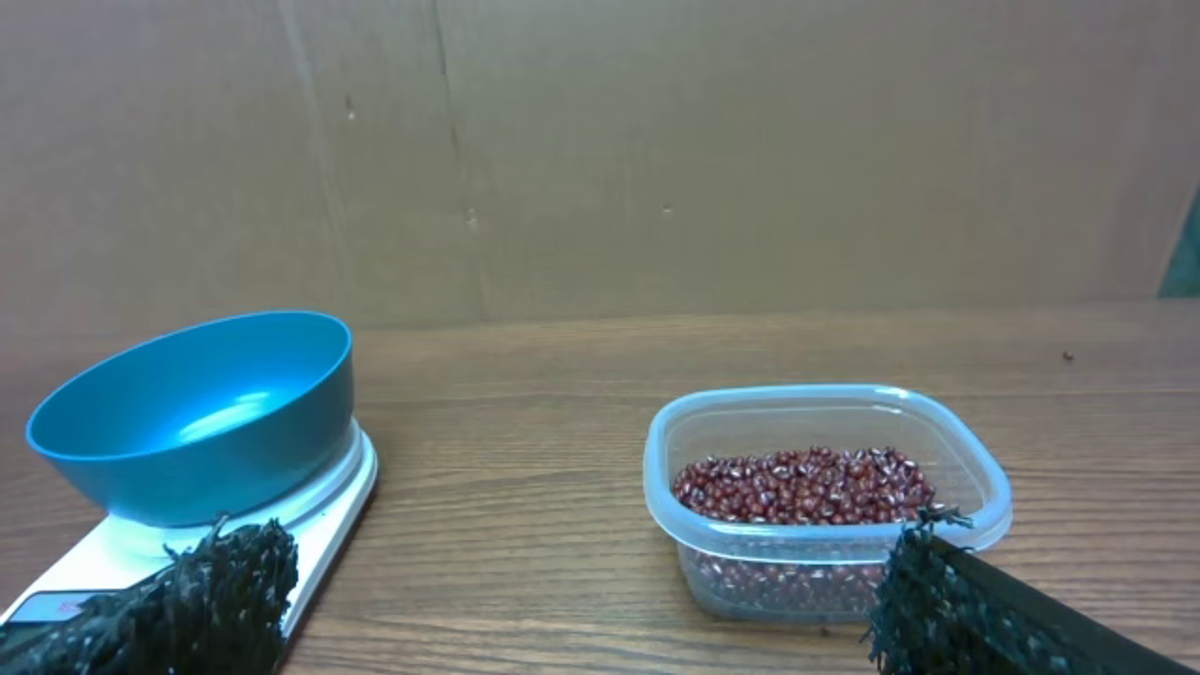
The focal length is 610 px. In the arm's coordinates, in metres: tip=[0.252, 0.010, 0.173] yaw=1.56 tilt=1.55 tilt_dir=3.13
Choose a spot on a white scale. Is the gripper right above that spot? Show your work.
White scale: pixel (330, 507)
Going straight down, the gripper lands: below the picture
Offset right in the picture ≈ -0.170 m
Offset up in the picture ≈ 0.209 m
Picture right, in the arm's axes = (cos(yaw), sin(yaw)) = (cos(1.56), sin(1.56)) = (0.011, 1.000)
Picture up, in the arm's axes = (-sin(yaw), cos(yaw)) = (-1.000, 0.011)
Move = offset right × picture right + offset up × picture up = -0.170 × (0.011, 1.000) + 0.209 × (-1.000, 0.011) = (-0.211, -0.168) m
New position = tip + move = (0.252, 0.010) + (-0.211, -0.168) = (0.041, -0.158) m
Distance to move = √((-0.211)² + (-0.168)²) = 0.270 m
Lined up (within 0.02 m)? 0.270 ≥ 0.02, so no
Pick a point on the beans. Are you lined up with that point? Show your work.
Beans: pixel (807, 490)
Going straight down, the gripper lands: below the picture
Offset right in the picture ≈ 0.095 m
Offset up in the picture ≈ 0.168 m
Picture right, in the arm's axes = (cos(yaw), sin(yaw)) = (cos(1.56), sin(1.56)) = (0.011, 1.000)
Picture up, in the arm's axes = (-sin(yaw), cos(yaw)) = (-1.000, 0.011)
Move = offset right × picture right + offset up × picture up = 0.095 × (0.011, 1.000) + 0.168 × (-1.000, 0.011) = (-0.167, 0.097) m
New position = tip + move = (0.252, 0.010) + (-0.167, 0.097) = (0.085, 0.107) m
Distance to move = √((-0.167)² + 0.097²) = 0.193 m
Lined up (within 0.02 m)? 0.193 ≥ 0.02, so no
